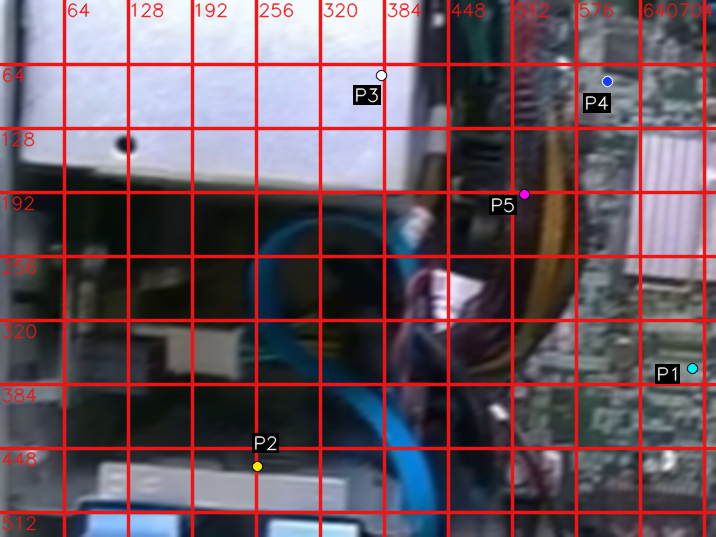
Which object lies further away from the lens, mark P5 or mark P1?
Mark P1

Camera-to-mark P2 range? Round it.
Around 8 in

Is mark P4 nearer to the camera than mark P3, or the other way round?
Mark P3

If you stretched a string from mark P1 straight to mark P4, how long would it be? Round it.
Around 3 in

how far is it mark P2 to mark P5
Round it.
Around 4 in

